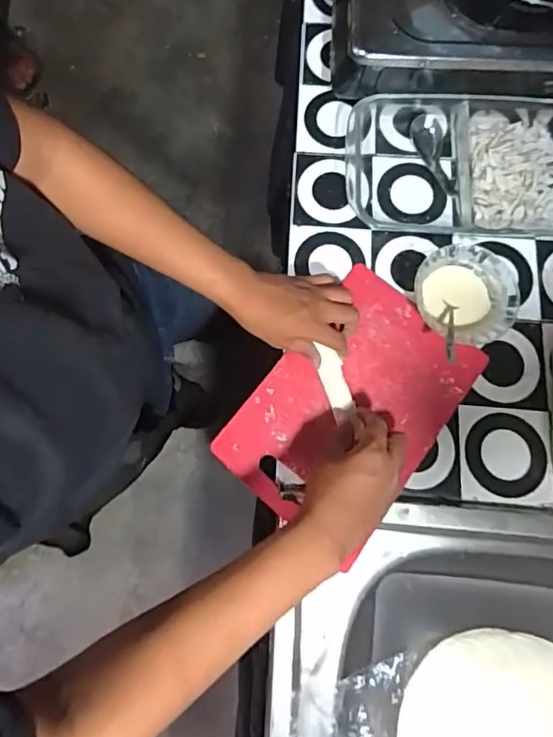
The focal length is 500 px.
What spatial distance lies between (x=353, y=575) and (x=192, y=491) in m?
0.872

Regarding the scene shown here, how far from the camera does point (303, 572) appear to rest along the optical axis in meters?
0.472

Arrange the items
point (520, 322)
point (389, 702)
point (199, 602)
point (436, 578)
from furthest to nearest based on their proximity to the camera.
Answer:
point (436, 578), point (520, 322), point (389, 702), point (199, 602)

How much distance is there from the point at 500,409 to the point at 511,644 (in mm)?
215

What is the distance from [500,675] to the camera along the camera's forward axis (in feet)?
1.803

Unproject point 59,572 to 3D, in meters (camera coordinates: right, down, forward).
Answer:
(-0.562, 0.487, 1.416)

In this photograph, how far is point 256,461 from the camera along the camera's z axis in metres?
0.578

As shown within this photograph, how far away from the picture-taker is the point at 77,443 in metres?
0.400

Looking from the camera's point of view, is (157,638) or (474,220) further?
(474,220)

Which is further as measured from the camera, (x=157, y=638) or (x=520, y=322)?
(x=520, y=322)

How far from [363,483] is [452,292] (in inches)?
9.81

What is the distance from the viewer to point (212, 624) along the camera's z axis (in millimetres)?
430

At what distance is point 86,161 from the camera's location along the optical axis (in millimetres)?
371

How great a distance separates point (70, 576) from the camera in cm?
141.3

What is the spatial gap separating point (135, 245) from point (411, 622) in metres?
0.464

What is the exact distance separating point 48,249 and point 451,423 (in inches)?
18.26

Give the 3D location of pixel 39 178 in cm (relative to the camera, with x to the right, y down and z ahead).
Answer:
(-18.9, -15.4, 36.4)

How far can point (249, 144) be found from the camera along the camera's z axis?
1.374 metres

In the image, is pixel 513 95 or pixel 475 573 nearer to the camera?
pixel 513 95

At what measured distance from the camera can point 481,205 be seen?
594 mm

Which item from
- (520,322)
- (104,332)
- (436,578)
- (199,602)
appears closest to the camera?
(104,332)

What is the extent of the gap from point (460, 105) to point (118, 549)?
4.274 ft

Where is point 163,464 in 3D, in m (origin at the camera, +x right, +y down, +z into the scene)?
(-0.311, 0.229, 1.439)
